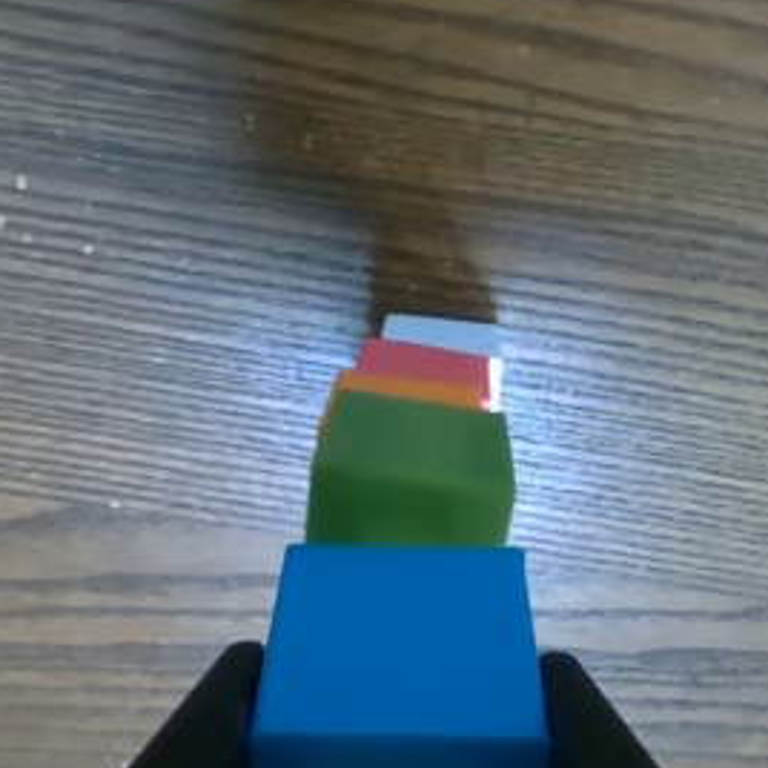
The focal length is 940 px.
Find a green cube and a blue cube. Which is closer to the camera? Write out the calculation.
Green cube: pixel (402, 488), depth ~ 13.3 cm
Blue cube: pixel (402, 746), depth ~ 8.1 cm
Compare the depths: 8.1 < 13.3
Closer to the camera: blue cube
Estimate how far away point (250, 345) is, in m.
0.221
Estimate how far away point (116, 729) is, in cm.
26.3
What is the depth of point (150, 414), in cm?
22.8
